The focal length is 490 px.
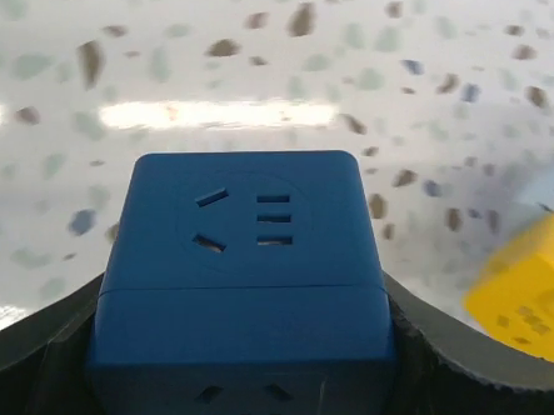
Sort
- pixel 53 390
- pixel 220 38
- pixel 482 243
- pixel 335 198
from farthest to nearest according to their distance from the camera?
pixel 482 243 > pixel 220 38 > pixel 335 198 > pixel 53 390

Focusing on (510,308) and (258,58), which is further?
(258,58)

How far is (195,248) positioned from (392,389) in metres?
0.050

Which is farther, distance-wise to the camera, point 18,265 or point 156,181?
point 18,265

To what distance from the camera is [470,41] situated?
0.368 meters

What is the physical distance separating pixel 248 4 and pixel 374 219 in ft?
0.557

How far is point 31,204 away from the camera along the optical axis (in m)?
0.268

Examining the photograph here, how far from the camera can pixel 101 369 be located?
8.8cm

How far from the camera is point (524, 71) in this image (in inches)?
15.41

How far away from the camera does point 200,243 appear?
106 millimetres

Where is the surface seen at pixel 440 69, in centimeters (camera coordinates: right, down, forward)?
(12.3, -10.4, 36.0)

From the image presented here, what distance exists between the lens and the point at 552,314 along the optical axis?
0.253m

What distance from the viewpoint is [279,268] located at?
100mm

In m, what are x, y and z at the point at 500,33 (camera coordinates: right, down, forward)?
(0.178, -0.138, 0.379)

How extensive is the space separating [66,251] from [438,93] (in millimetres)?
278

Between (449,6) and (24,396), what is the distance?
14.80 inches

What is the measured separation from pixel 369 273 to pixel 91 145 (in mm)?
221

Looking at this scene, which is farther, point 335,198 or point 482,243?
point 482,243

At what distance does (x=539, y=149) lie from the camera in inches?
15.94

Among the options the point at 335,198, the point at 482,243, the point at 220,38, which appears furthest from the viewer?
the point at 482,243

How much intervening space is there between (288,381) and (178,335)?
0.022 m

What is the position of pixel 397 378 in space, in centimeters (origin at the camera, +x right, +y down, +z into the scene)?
(2.4, 3.4, 9.7)

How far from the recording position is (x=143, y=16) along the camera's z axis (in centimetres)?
27.9
